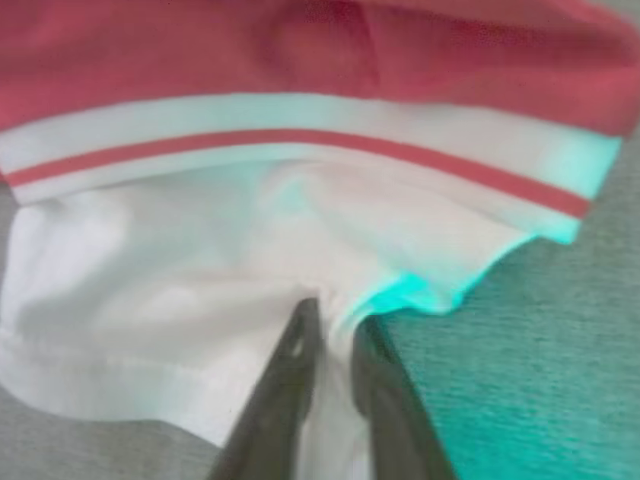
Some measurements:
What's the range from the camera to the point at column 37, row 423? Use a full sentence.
From the look of it, the point at column 37, row 423 is 11.4 centimeters from the camera.
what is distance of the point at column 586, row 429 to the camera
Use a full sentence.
The point at column 586, row 429 is at a depth of 7.7 centimeters.
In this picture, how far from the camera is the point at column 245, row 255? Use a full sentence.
The photo places the point at column 245, row 255 at a depth of 10.2 centimeters.
